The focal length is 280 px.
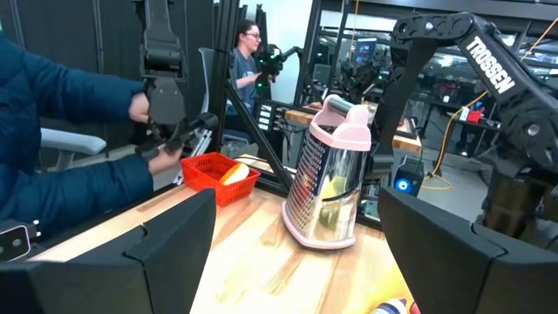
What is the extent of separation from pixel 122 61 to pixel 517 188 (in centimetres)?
301.4

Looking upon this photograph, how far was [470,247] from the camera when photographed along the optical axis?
64mm

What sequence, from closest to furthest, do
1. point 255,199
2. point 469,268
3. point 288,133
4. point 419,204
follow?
1. point 469,268
2. point 419,204
3. point 255,199
4. point 288,133

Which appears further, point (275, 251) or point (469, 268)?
point (275, 251)

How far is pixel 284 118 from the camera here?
6.085 ft

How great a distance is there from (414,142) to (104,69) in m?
2.555

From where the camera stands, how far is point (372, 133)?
0.559 meters

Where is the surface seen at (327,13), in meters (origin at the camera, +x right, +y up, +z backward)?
(0.607, 1.697, -3.373)

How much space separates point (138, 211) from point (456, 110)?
14.928 feet

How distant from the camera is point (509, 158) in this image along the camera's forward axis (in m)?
0.363

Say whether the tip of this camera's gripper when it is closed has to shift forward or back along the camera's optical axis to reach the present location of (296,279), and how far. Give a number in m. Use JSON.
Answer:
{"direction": "forward", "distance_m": 0.319}

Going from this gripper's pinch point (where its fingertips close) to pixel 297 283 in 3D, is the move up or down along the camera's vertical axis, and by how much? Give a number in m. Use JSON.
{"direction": "down", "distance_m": 0.172}

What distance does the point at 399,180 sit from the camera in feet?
7.386

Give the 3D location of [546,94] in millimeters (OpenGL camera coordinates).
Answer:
(334, 75, -348)

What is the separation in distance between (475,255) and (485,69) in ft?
1.413

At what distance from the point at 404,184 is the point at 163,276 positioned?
2.414 m

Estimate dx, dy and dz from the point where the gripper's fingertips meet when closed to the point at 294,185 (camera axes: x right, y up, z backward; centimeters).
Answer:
(2.2, -3.7, -42.0)

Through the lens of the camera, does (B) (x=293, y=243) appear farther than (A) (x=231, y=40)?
No

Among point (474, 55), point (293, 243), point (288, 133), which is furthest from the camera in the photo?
point (288, 133)

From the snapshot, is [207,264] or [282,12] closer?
[207,264]

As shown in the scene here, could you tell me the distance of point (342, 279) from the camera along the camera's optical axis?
44.5cm

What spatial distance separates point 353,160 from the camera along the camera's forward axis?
1.502 feet

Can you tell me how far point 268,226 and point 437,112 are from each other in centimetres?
430.2

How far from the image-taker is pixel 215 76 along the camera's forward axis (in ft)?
2.181

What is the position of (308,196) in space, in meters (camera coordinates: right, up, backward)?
(0.054, -0.071, -0.489)

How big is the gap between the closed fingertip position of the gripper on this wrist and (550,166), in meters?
0.370

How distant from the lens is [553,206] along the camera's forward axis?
334mm
